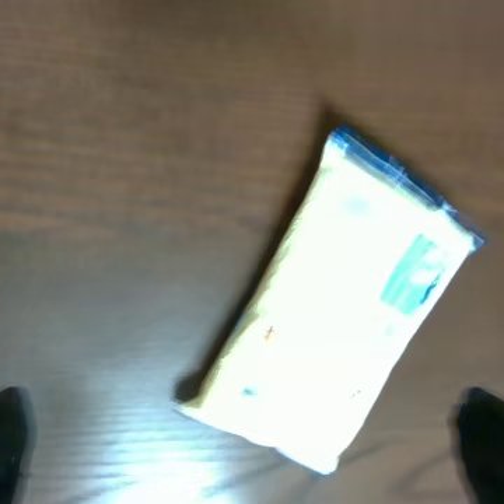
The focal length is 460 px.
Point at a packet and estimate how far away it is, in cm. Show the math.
Position in the image: (377, 245)
Edges: (264, 444), (412, 176)
Size in pixels = sqrt((412 - 264)^2 + (444 - 176)^2) = 306 px
Physical size: about 21.5 cm
Depth = focal length * physical size / size in pixels = 460 * 21.5 / 306 = 32.3 cm
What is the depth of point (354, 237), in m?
0.301
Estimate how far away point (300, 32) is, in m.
0.316
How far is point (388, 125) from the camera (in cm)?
33.9
